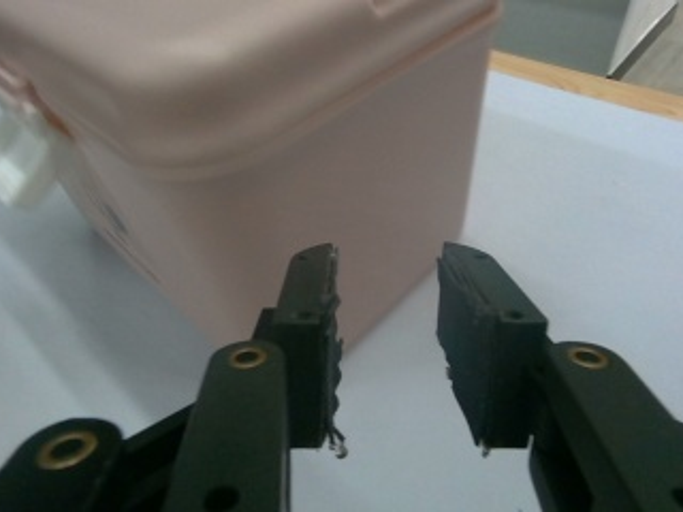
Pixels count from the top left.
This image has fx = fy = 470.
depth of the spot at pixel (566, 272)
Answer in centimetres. 24.2 cm, roughly.
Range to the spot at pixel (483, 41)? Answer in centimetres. Roughly 18.0 cm from the viewpoint.
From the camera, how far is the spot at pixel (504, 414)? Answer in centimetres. It's 7.5 cm away.
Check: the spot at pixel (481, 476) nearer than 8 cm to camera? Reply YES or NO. NO
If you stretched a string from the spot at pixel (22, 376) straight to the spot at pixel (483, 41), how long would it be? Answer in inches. About 10.3 in apart.
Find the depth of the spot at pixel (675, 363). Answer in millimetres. Maybe 200 mm.
